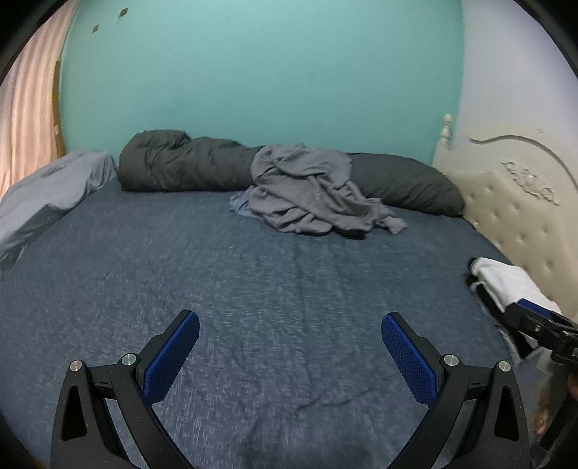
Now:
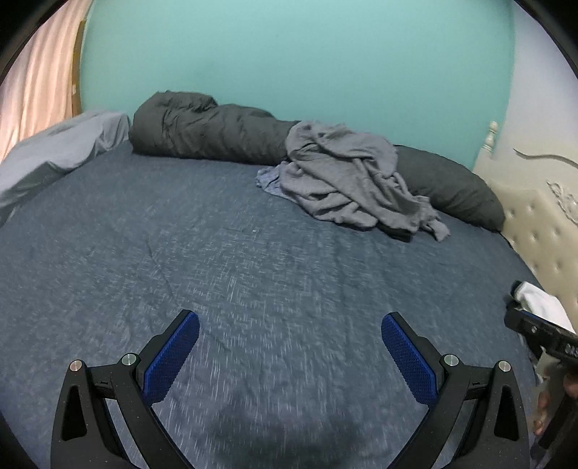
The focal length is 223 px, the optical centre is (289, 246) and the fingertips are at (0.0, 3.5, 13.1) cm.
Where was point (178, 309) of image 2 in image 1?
[180, 309]
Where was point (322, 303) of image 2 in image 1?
[283, 294]
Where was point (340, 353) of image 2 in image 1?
[299, 328]
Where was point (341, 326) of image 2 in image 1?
[299, 309]
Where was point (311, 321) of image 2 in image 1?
[275, 307]
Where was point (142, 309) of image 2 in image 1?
[154, 311]
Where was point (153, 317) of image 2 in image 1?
[164, 315]
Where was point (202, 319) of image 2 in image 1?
[199, 313]
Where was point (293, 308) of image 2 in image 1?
[262, 299]
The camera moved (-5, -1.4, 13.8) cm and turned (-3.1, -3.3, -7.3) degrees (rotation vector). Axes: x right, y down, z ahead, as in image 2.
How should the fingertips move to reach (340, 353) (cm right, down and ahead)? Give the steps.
Match in image 1: (299, 328)
Lens distortion: too large to triangulate
Depth ≈ 29.4 cm
Right of the camera ≈ 7.5 cm
Down from the camera ≈ 15.7 cm
Offset = (right, down, depth) - fingertips = (7.5, 15.7, 29.4) - (0.0, 3.5, 13.1) = (7.5, 12.2, 16.3) cm
Between the fingers? no
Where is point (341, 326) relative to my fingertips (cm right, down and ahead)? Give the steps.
Match in image 1: (299, 309)
Lens distortion: too large to triangulate
Depth ≈ 33.1 cm
Right of the camera ≈ 8.4 cm
Down from the camera ≈ 12.8 cm
Offset = (right, down, depth) - fingertips = (8.4, 12.8, 33.1) - (0.0, 3.5, 13.1) = (8.4, 9.3, 20.0) cm
Between the fingers? no
